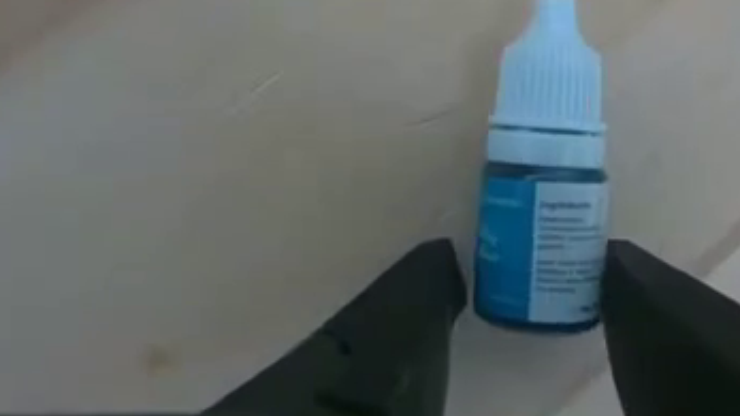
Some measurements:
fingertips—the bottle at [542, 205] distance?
Estimated at 0.7 in.

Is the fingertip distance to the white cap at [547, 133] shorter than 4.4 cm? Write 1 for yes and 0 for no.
1

